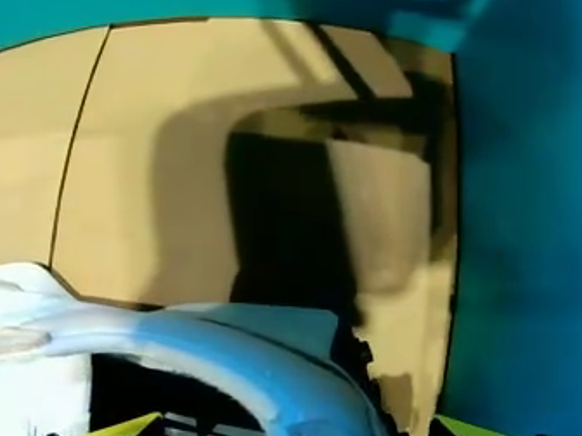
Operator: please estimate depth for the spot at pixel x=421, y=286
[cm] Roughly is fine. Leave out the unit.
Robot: 17
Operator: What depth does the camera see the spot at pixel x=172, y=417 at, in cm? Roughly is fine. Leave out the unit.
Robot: 11
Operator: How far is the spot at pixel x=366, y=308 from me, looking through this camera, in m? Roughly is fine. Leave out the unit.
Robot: 0.16
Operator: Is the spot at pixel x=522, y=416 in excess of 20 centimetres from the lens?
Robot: no
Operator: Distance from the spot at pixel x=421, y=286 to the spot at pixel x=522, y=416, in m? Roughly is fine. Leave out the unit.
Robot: 0.08
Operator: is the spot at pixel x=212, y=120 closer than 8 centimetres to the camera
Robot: no
